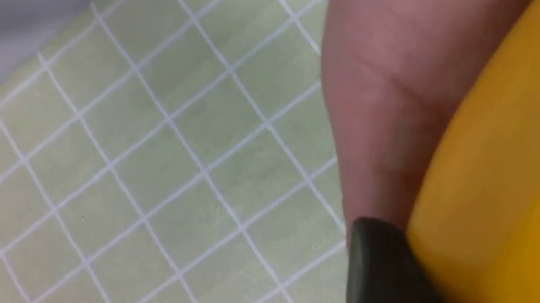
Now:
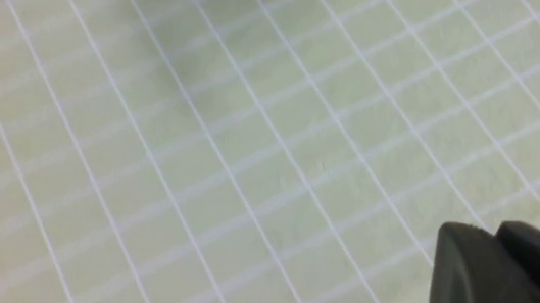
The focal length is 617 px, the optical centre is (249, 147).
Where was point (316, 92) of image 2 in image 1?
hidden
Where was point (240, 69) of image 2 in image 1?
[248, 222]
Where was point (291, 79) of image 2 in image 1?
[321, 232]
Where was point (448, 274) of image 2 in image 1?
on the gripper
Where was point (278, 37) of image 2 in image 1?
[293, 163]
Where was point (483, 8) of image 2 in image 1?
out of view
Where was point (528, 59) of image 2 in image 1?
out of view
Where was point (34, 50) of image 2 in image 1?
out of view
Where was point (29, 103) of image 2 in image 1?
[4, 292]
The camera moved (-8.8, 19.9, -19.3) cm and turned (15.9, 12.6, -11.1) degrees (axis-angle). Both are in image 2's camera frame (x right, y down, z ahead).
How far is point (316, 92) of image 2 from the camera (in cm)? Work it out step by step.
Same point in image 1: hidden, so can't triangulate
Depth ≈ 50.8 cm
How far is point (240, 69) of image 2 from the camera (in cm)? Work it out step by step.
Same point in image 1: (248, 222)
Lens distortion: small
Corrected for the turn = (248, 222) rotated by (-15.9, -12.6, 11.1) degrees = (70, 395)
Parallax in y = 395 − 69 = 326 px
Pixels from centre = 395 − 147 = 248 px
Depth = (focal length × move down − pixels from centre × move ahead) / parallax = (617 × 19.9 − 248 × (-19.3)) / 326 = (12278.3 − (-4786.4)) / 326 = 17064.7 / 326 = 52.3 cm
